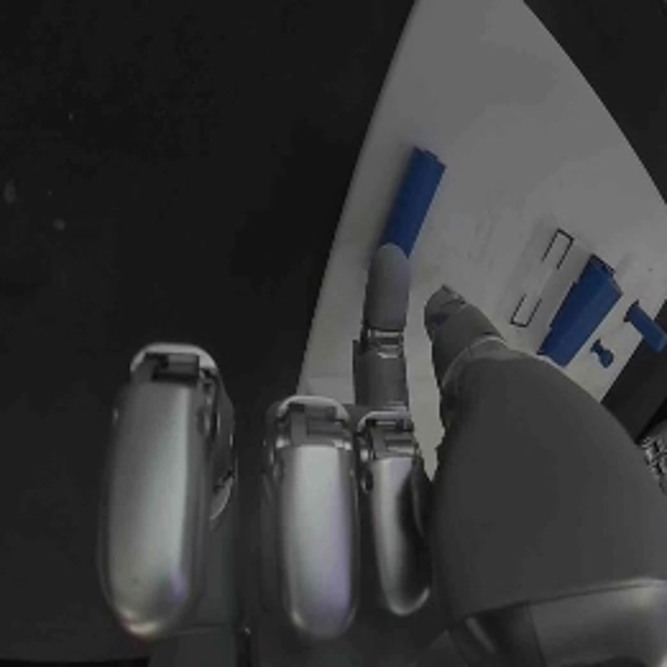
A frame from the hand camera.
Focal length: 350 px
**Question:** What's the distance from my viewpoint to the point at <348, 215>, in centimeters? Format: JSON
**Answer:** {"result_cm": 14.4}

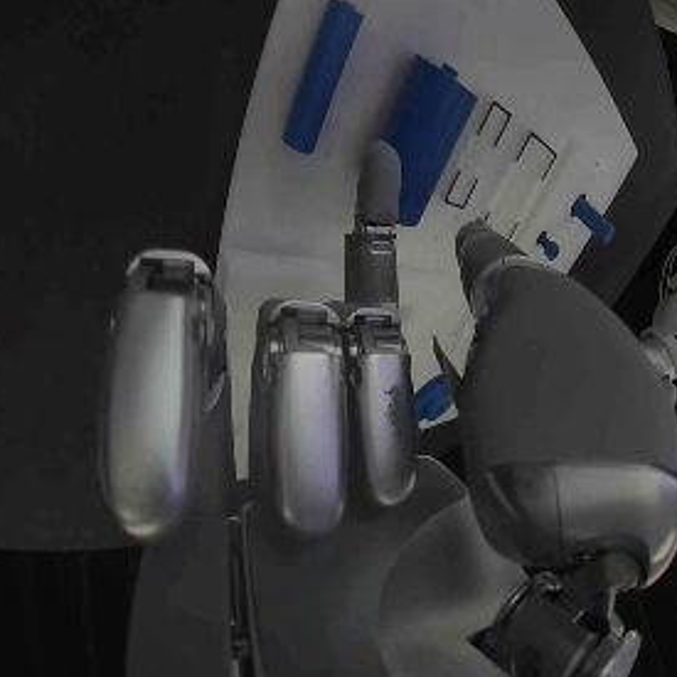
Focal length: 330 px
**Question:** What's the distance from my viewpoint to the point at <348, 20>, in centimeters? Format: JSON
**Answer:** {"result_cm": 9.8}

